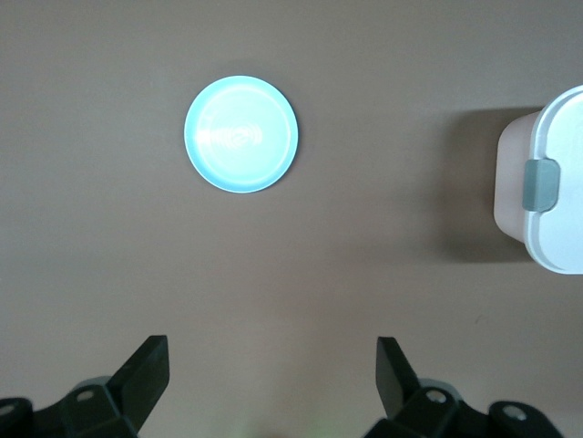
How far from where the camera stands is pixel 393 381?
0.124 m

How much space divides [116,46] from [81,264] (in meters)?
0.385

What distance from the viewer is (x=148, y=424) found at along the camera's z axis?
706 millimetres

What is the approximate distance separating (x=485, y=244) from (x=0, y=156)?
86.3 centimetres

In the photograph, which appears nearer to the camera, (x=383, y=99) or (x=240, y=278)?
(x=383, y=99)

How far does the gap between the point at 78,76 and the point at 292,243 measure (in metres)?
0.458

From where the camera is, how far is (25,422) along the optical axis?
0.316ft

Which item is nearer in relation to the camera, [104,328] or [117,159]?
[117,159]

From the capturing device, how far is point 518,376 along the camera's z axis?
654 mm

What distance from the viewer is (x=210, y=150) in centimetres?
59.2

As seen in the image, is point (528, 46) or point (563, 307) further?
point (563, 307)

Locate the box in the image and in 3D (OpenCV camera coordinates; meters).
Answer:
(557, 196), at (0.331, -0.033, 0.439)

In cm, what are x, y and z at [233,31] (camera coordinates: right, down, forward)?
(-9.8, -30.8, 56.5)

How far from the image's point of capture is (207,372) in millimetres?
678

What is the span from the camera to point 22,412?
0.315ft

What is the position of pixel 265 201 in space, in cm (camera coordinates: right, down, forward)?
(-5.0, -3.8, 61.2)

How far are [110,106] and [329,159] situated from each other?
1.249 feet

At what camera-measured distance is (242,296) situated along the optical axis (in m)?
0.646
